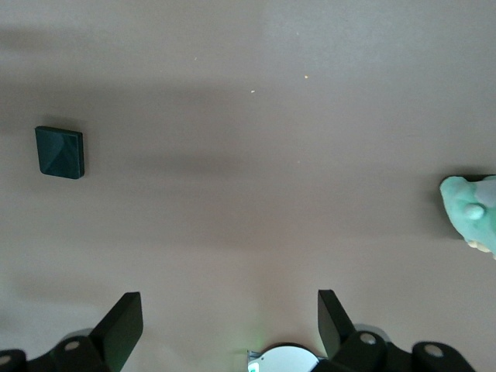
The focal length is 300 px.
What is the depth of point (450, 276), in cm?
57.4
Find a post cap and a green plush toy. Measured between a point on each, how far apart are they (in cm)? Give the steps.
Post cap: pixel (60, 152), depth ≈ 50.5 cm
Green plush toy: pixel (473, 211), depth ≈ 42.1 cm
Offset in the image plane ≈ 64.6 cm
Depth offset = 50.5 − 42.1 = 8.4 cm
Straight-line distance = √(offset in the image plane² + depth offset²) = √(64.6² + 8.4²) = 65.1 cm
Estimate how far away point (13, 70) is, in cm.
47.4
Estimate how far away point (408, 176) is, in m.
0.501
